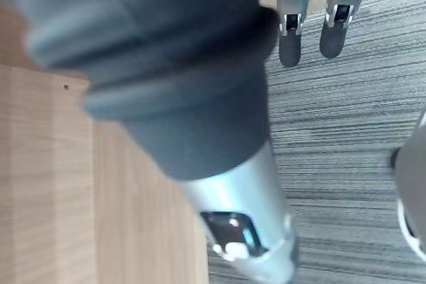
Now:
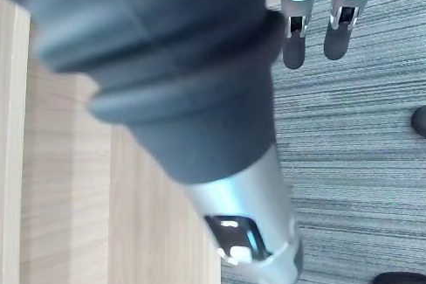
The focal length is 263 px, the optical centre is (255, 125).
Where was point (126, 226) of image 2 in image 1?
[112, 264]
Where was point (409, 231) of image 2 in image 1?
[392, 271]
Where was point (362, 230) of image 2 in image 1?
[346, 269]
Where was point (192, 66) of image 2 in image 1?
on the gripper
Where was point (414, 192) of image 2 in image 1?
[395, 233]
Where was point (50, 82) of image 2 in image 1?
[26, 125]
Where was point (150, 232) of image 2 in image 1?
[136, 270]
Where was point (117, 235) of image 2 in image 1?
[103, 272]
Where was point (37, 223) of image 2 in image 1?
[19, 270]
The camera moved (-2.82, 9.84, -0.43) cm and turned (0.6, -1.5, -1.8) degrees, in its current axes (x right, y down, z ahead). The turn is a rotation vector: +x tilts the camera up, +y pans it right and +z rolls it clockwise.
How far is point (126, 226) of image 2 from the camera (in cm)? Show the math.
Match in image 1: (112, 264)
Lens distortion: small
With the camera's turn undone = (112, 264) rotated by (-0.6, 1.5, 1.8) degrees = (116, 261)
Disparity in y = 261 - 226 = 35 px
Pixels from centre = 261 - 125 = 136 px
Depth = (focal length · move down - pixels from centre · move ahead) / disparity = (263 · 9.84 - 136 · (-0.43)) / 35 = (2587.92 - (-58.48)) / 35 = 2646.4 / 35 = 75.6 cm
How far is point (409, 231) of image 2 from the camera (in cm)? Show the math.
Match in image 1: (392, 271)
Lens distortion: small
With the camera's turn undone = (392, 271) rotated by (-0.6, 1.5, 1.8) degrees = (397, 281)
Disparity in y = 281 - 231 = 50 px
Pixels from centre = 281 - 125 = 156 px
Depth = (focal length · move down - pixels from centre · move ahead) / disparity = (263 · 9.84 - 156 · (-0.43)) / 50 = (2587.92 - (-67.08)) / 50 = 2655 / 50 = 53.1 cm
